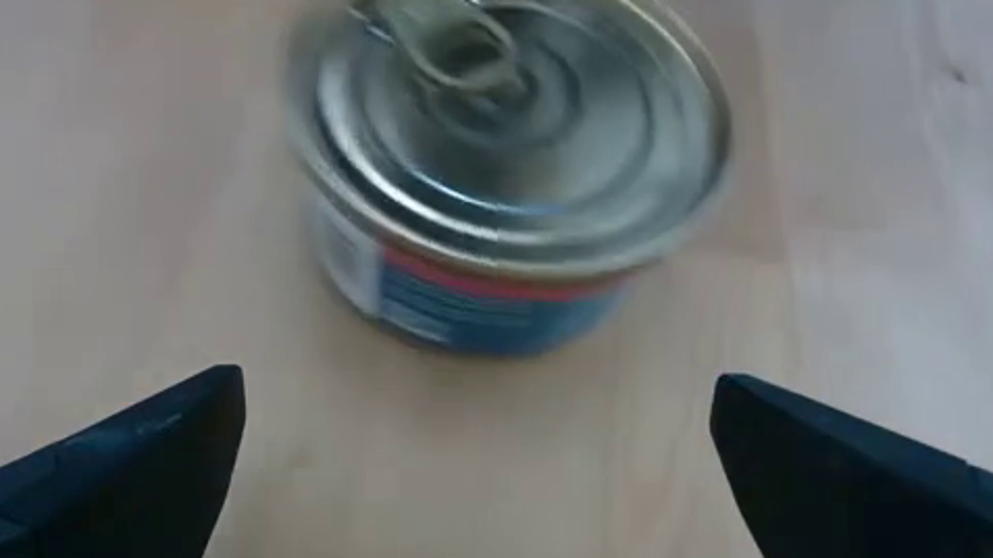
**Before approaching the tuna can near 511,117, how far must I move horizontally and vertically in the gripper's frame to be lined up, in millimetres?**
10 right / 41 up

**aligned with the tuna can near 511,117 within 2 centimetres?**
nope

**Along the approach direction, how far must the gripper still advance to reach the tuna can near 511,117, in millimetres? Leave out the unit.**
33

